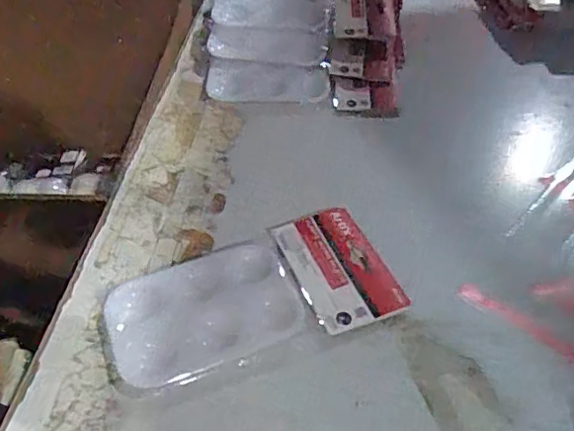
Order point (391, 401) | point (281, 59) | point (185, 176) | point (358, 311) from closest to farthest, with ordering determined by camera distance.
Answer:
point (391, 401) → point (358, 311) → point (185, 176) → point (281, 59)

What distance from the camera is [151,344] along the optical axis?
1.225 feet

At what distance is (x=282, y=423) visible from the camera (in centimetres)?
34.3

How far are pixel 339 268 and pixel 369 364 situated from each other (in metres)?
0.077

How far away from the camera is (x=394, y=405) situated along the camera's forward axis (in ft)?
1.143

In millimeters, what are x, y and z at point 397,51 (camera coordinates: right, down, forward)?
(115, -170, 592)

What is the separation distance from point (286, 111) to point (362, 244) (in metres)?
0.191

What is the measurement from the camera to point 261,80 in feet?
1.895

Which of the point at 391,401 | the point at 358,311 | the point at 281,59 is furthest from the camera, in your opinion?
the point at 281,59

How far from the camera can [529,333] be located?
39.0 cm

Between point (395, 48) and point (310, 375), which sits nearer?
point (310, 375)

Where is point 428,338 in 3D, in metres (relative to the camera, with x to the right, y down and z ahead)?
(0.094, 0.082, 0.379)

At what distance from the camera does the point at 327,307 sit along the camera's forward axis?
1.282 ft

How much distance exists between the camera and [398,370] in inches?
14.31

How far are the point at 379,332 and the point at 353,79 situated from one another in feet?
0.962

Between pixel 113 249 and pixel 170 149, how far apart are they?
0.407 ft

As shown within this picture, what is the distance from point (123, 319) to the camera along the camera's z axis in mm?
383

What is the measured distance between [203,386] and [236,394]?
0.073ft

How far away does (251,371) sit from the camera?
36.3 centimetres

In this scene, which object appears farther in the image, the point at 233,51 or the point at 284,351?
the point at 233,51

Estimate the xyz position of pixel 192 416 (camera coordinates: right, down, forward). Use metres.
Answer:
(-0.058, 0.122, 0.347)

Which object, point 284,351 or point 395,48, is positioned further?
point 395,48

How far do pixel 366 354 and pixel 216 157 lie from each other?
0.764 feet
